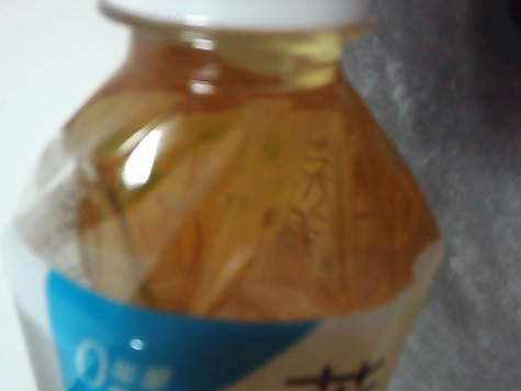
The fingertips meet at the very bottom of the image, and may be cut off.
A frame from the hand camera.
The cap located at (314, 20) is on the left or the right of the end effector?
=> right
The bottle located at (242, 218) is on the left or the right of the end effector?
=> right
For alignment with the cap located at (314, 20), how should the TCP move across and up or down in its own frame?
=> right by 60mm, up by 100mm
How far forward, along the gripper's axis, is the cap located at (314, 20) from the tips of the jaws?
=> roughly 196mm
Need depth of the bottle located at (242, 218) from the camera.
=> roughly 275mm
